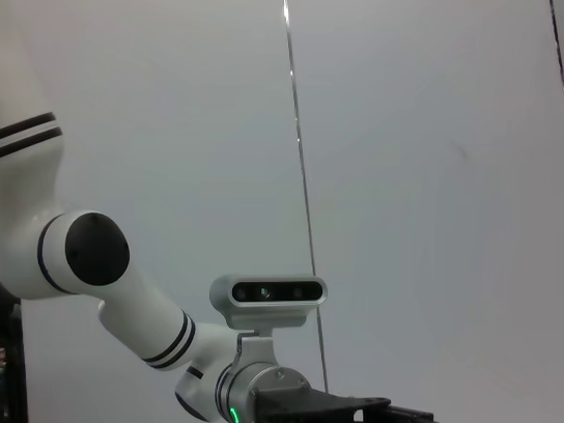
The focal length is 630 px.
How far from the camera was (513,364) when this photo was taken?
3.073 ft

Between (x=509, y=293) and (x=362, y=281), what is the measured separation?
22.4cm

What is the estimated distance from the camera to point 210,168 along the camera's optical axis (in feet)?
2.975

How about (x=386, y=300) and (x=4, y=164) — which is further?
(x=386, y=300)

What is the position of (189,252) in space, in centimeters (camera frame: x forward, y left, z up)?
(89.2, 13.2, -5.8)

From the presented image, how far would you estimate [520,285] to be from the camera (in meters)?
0.949

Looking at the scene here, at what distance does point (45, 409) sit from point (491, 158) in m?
0.732

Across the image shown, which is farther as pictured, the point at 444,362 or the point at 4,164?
the point at 444,362

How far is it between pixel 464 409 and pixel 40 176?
2.308ft

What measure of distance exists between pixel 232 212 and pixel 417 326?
31.7cm

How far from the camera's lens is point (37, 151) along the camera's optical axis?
473 millimetres

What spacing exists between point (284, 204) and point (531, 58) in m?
0.447

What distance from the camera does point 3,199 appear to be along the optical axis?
481mm

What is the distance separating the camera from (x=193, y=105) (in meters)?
0.912

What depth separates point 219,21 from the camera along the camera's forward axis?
3.041ft

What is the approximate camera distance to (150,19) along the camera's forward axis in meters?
0.915

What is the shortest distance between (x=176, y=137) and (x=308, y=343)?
35.3cm

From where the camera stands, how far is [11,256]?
0.486m

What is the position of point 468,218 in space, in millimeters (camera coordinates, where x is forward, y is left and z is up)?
(947, -278, -10)

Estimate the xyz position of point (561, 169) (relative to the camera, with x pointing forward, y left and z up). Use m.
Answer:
(0.972, -0.426, 0.064)
